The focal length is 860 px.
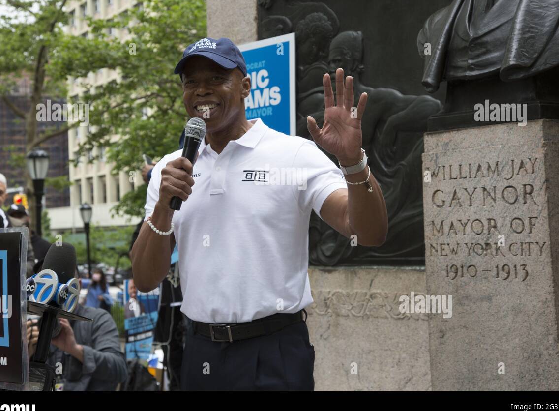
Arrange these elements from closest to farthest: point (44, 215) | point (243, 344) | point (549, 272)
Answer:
1. point (243, 344)
2. point (549, 272)
3. point (44, 215)

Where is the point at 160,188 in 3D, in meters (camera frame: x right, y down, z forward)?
(-0.48, -0.07, 3.46)

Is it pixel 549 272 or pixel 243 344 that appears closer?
pixel 243 344

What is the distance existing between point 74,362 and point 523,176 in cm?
324

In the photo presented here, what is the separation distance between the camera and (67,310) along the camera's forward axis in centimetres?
331

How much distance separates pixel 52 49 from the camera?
27480 millimetres

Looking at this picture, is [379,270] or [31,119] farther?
[31,119]

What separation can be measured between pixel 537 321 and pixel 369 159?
10.0 feet

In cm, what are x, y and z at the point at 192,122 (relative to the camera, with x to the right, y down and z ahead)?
(-36, -34, 359)

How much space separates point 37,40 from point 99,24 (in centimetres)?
793

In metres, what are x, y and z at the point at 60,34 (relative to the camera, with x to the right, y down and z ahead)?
(-6.59, -5.13, 25.93)

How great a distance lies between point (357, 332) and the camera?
26.5 feet

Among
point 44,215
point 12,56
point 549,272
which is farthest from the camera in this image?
point 44,215

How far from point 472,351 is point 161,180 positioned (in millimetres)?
3045

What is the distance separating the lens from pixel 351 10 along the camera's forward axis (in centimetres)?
830

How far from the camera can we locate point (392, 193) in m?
7.87

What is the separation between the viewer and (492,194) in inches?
220

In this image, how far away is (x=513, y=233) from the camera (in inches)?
215

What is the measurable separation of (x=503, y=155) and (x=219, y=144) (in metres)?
2.39

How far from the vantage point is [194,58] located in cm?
371

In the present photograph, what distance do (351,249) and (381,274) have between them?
0.44m

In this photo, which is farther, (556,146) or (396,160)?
(396,160)

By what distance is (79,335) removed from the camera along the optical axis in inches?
248
